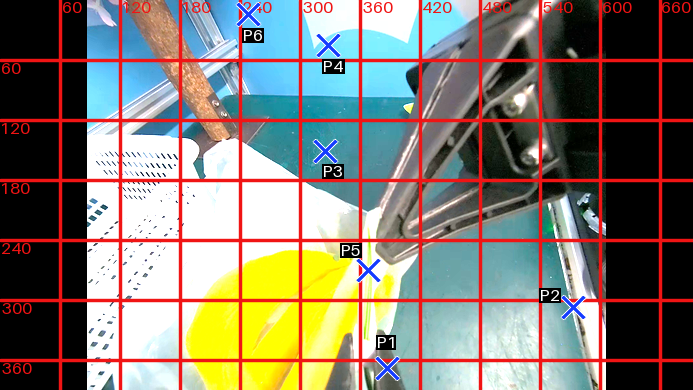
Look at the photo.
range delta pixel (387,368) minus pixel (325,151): -31.1 cm
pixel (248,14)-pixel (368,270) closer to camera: pixel (368,270)
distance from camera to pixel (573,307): 18.7 cm
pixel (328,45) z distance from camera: 48.8 cm
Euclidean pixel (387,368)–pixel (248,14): 64.3 cm
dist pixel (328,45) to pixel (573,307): 56.3 cm
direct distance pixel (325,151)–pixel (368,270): 31.4 cm
